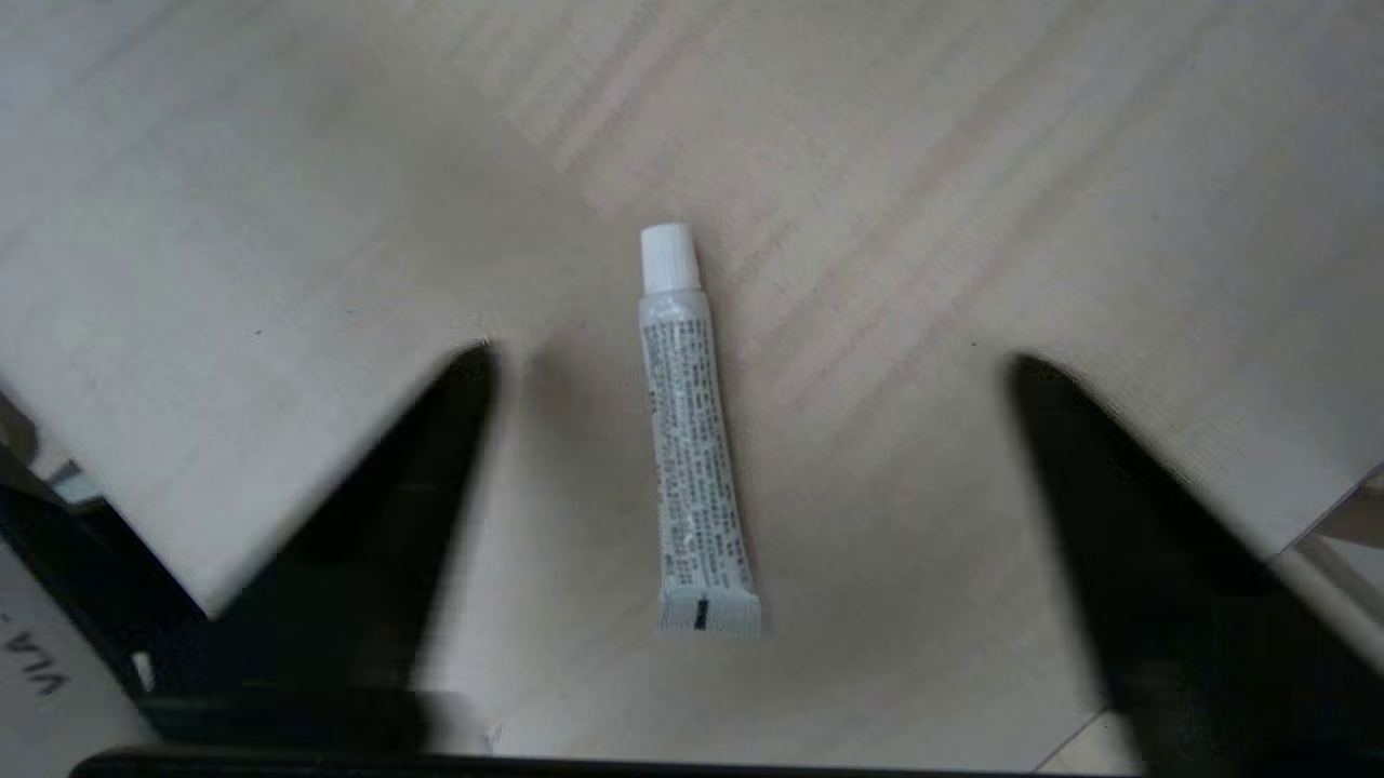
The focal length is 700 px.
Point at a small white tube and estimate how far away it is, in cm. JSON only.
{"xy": [708, 601], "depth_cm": 12.0}
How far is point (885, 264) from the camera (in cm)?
12.2
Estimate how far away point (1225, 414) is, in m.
0.116
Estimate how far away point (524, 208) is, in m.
0.128
